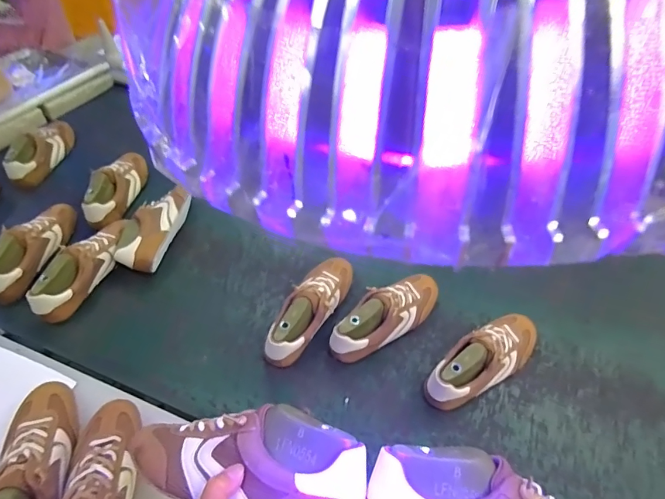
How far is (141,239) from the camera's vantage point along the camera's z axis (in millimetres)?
832

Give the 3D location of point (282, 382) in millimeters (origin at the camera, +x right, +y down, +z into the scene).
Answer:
(-86, 230, 707)

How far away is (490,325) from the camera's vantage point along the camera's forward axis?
0.744 meters

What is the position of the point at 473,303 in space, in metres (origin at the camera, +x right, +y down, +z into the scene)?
(0.283, 0.108, 0.820)

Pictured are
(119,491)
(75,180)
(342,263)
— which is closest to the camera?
(119,491)

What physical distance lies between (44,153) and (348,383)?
961 mm

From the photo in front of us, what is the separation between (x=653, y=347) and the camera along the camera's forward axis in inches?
31.20

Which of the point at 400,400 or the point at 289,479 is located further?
the point at 400,400

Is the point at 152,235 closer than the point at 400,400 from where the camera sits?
No

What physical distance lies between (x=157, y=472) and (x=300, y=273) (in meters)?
0.535

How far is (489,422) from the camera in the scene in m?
0.684

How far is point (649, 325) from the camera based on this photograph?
821 millimetres

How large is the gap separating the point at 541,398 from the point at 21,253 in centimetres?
100.5

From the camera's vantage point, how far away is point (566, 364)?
0.760 m

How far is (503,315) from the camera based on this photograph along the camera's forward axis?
0.789 m

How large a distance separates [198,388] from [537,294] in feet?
2.196

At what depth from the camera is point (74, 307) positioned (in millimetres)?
778

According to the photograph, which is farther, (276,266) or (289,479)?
(276,266)

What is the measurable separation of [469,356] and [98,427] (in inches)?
21.85

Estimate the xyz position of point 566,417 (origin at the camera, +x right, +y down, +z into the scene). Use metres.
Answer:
(0.399, 0.286, 0.697)

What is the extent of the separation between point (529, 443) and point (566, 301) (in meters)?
0.302

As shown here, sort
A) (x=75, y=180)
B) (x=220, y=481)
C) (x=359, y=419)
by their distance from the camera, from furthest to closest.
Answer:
(x=75, y=180), (x=359, y=419), (x=220, y=481)

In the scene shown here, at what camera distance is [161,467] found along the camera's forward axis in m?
0.389
